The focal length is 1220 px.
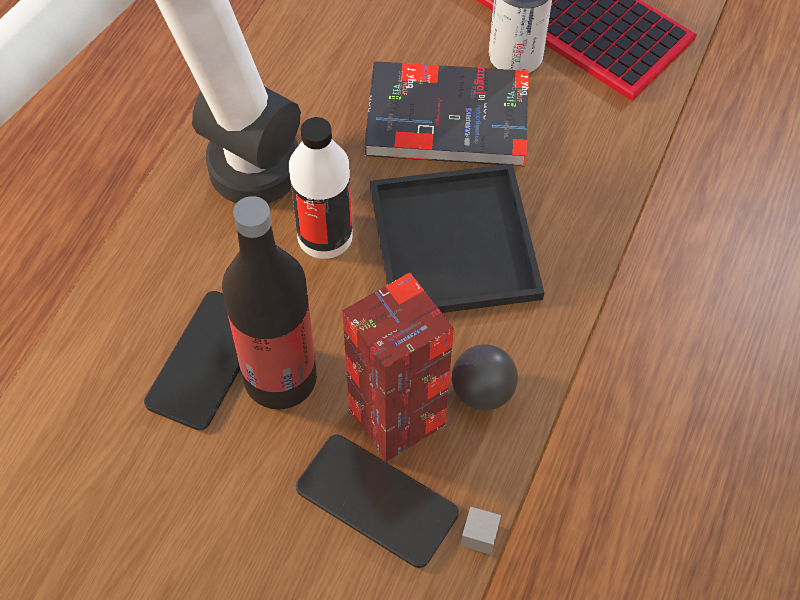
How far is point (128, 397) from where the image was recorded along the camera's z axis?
1256 millimetres

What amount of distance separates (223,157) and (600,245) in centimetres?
43.0

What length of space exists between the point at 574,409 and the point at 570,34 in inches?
27.64

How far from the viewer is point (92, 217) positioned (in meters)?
2.157

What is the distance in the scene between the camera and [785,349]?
203.2 cm

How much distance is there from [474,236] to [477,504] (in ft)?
1.022

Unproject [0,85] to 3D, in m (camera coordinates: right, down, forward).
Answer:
(-0.316, -0.170, 0.969)

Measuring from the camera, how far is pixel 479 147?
139.4 cm

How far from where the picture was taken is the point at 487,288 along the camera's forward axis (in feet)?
4.331

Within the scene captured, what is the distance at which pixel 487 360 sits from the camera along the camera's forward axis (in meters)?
1.204

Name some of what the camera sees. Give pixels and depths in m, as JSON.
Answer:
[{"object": "block", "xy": [480, 530], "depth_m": 1.155}, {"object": "tray", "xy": [458, 237], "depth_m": 1.353}]

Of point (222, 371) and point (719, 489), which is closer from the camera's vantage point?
point (222, 371)

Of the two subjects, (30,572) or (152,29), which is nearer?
(30,572)

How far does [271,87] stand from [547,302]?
1.411 feet

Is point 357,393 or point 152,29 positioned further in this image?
point 152,29

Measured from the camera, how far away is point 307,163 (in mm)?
1215

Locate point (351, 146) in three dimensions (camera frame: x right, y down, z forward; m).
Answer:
(-0.056, -0.178, 1.420)

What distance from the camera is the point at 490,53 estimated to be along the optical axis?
1.472 m
